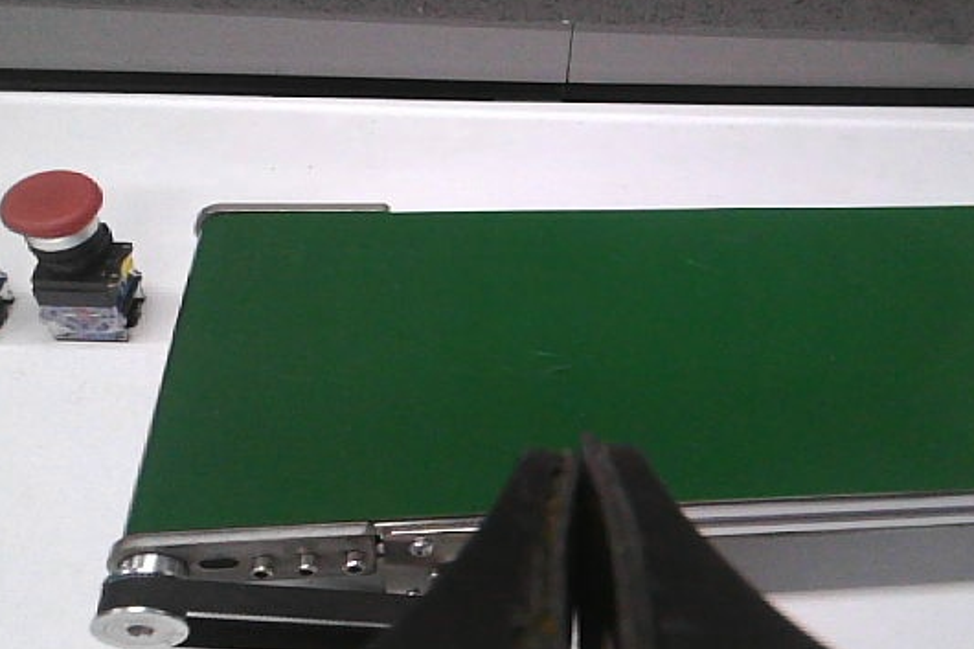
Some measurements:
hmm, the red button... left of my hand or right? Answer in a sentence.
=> I'm going with left.
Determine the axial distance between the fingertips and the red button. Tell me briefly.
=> Roughly 271mm.
